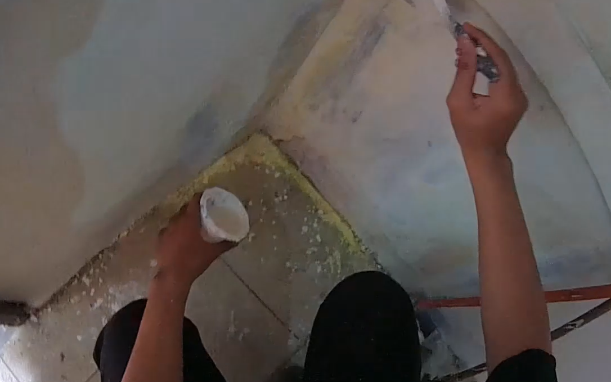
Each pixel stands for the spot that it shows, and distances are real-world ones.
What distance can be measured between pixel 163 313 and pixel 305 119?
0.556 m

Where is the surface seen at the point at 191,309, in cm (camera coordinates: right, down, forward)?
(-26.9, 27.1, 74.5)

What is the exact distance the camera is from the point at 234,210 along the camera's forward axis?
56.9cm

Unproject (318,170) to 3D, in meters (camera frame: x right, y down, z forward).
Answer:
(0.035, -0.055, 0.917)

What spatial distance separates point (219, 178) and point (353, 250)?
41.5 centimetres

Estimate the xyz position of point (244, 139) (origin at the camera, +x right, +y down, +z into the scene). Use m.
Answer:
(-0.167, -0.143, 0.933)

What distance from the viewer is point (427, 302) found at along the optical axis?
85.0 centimetres

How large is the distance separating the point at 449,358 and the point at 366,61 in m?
0.816

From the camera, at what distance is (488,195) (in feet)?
1.138

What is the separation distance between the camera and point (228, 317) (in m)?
0.772

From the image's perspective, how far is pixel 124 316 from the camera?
45.7 cm

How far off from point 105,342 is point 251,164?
0.611 metres

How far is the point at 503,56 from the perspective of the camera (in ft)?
0.940

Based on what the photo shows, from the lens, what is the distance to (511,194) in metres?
0.338

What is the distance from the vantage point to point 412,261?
83.4 centimetres

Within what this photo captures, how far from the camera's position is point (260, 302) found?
81.3cm
